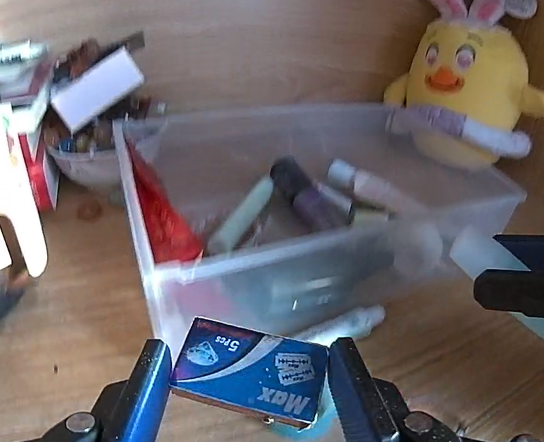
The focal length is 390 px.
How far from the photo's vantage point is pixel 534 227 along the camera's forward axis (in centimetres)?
34.5

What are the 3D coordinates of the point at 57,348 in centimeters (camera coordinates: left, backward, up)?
(12.4, -19.2, -7.3)

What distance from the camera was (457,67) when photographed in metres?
0.354

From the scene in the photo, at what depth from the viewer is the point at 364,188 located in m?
0.330

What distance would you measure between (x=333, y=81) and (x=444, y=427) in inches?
16.82

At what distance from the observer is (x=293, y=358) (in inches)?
4.69

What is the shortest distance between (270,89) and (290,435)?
13.84 inches

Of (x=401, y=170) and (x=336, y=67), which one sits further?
(x=336, y=67)

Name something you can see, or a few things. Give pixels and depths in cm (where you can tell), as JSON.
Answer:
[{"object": "clear bin", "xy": [491, 206]}, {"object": "razor-blade box", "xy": [251, 376], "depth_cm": 11.3}]

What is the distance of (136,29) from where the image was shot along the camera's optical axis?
322mm

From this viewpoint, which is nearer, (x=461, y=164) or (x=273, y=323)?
(x=273, y=323)

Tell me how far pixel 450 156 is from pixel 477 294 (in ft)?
0.600

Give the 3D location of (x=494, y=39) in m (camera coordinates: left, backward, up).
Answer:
(-0.240, -0.335, 0.199)

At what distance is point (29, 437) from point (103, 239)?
0.525 feet

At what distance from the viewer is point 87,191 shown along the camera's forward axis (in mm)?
322

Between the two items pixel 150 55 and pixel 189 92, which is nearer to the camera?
pixel 150 55

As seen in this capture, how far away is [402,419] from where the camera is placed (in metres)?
0.077

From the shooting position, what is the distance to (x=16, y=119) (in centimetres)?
22.5
